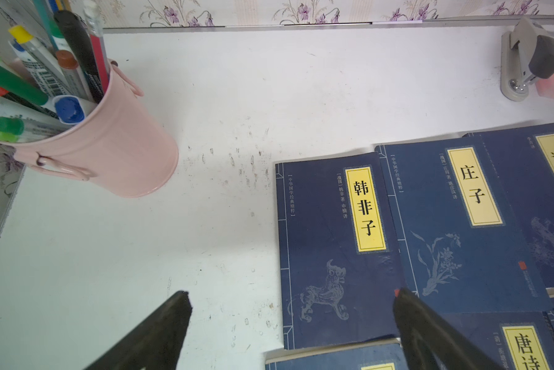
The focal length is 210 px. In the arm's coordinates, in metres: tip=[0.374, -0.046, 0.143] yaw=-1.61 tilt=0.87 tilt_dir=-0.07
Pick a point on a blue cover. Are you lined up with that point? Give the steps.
Blue cover: at (470, 270)
Where the gripper would land if lowered vertically: (290, 286)
Offset right in the picture ≈ 0.190 m
Offset up in the picture ≈ 0.013 m
Picture right, in the arm's axes = (cos(yaw), sin(yaw)) = (cos(-1.61), sin(-1.61)) = (-0.039, -0.999)
Picture up, in the arm's axes = (-sin(yaw), cos(yaw)) = (0.999, -0.039)
Move = offset right × picture right + offset up × picture up = 0.190 × (-0.039, -0.999) + 0.013 × (0.999, -0.039) = (0.006, -0.190) m
Goal = tip + move = (0.374, -0.046) + (0.006, -0.190) = (0.380, -0.236) m
Distance to move = √(0.006² + (-0.190)²) = 0.190 m
Lined up (within 0.02 m)? 0.190 ≥ 0.02, so no
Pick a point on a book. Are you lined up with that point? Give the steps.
Book: at (340, 264)
Where the gripper would land if lowered vertically: (290, 286)
Offset right in the picture ≈ 0.053 m
Offset up in the picture ≈ 0.019 m
Picture right, in the arm's axes = (cos(yaw), sin(yaw)) = (cos(-1.61), sin(-1.61)) = (-0.039, -0.999)
Picture up, in the arm's axes = (-sin(yaw), cos(yaw)) = (0.999, -0.039)
Move = offset right × picture right + offset up × picture up = 0.053 × (-0.039, -0.999) + 0.019 × (0.999, -0.039) = (0.017, -0.054) m
Goal = tip + move = (0.374, -0.046) + (0.017, -0.054) = (0.391, -0.100) m
Distance to move = √(0.017² + (-0.054)²) = 0.057 m
Lined up (within 0.02 m)? 0.057 ≥ 0.02, so no
